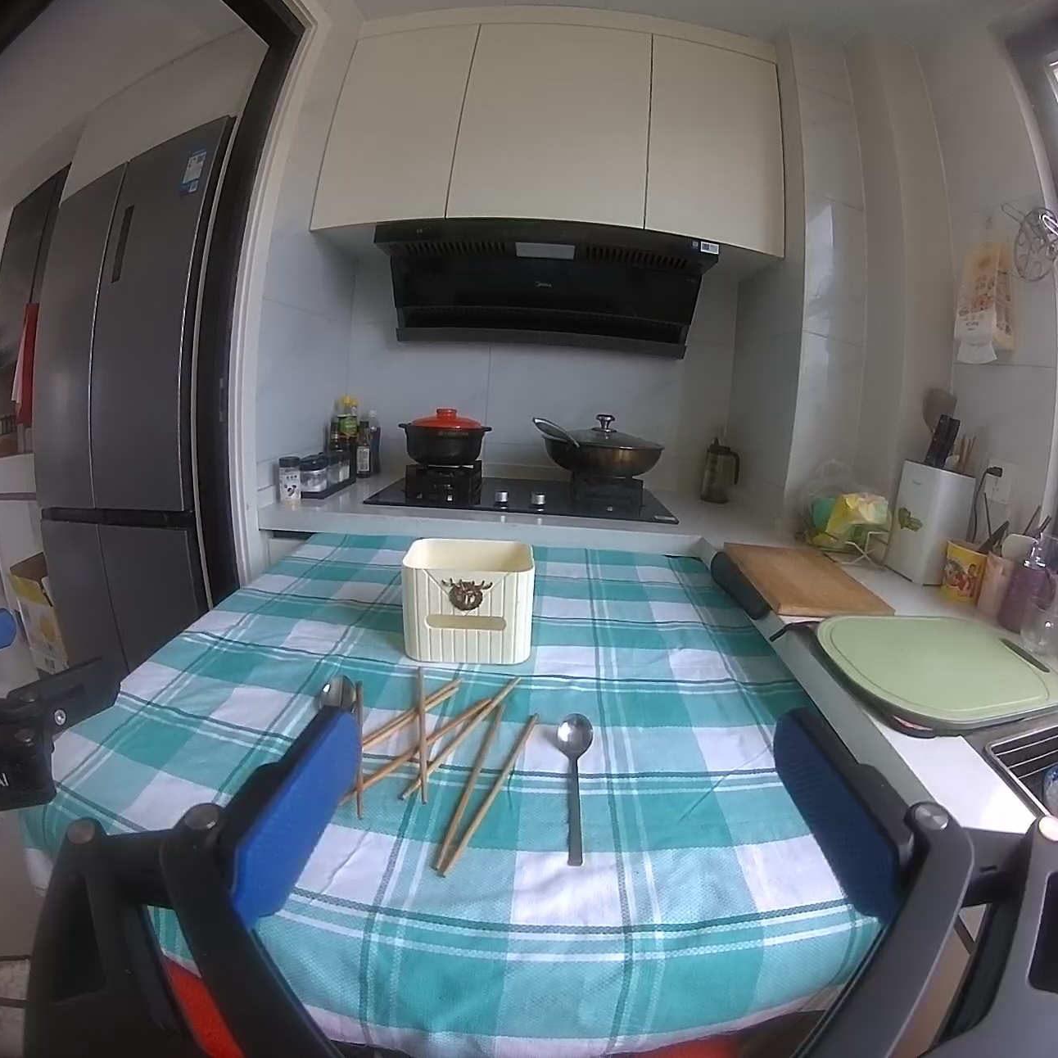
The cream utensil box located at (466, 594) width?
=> 15.9 centimetres.
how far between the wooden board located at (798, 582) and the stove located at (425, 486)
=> 93.3 centimetres.
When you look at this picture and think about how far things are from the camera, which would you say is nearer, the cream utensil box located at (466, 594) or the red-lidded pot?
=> The cream utensil box.
